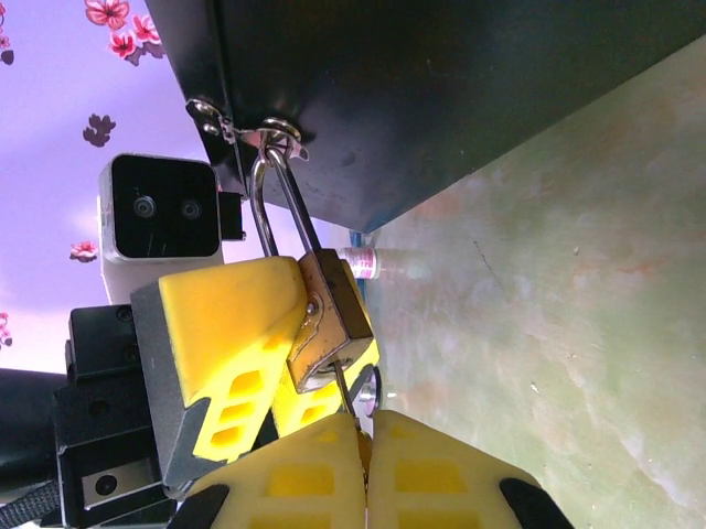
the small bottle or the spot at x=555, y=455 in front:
the spot at x=555, y=455
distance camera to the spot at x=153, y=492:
14.0 centimetres
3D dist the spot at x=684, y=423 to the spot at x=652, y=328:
2.4 centimetres
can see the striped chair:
no
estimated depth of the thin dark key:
10.8 centimetres
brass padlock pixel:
x=337, y=320
